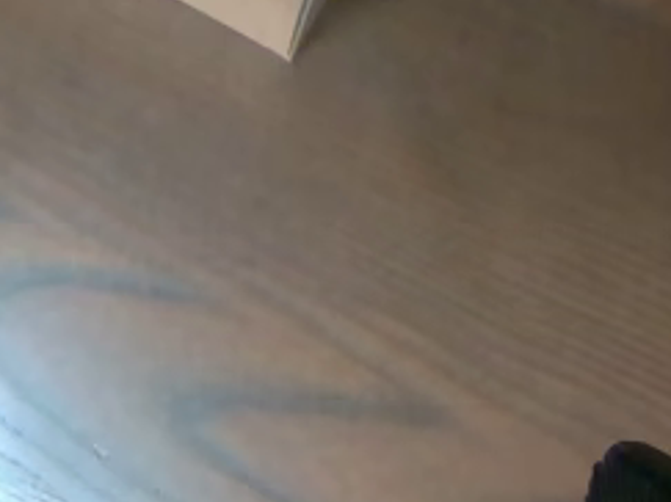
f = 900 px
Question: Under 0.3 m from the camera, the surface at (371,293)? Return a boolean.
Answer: false

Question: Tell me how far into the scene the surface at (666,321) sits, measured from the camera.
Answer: 0.39 m

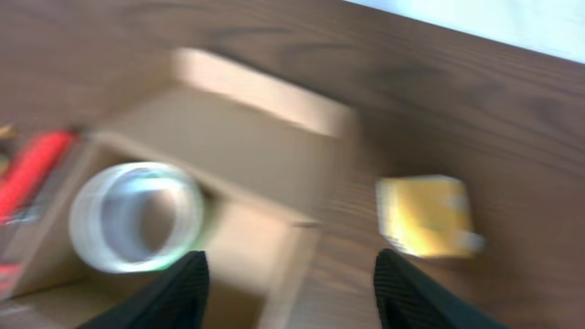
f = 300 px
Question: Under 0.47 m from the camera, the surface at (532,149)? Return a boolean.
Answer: true

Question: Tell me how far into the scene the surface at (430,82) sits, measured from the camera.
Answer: 0.37 m

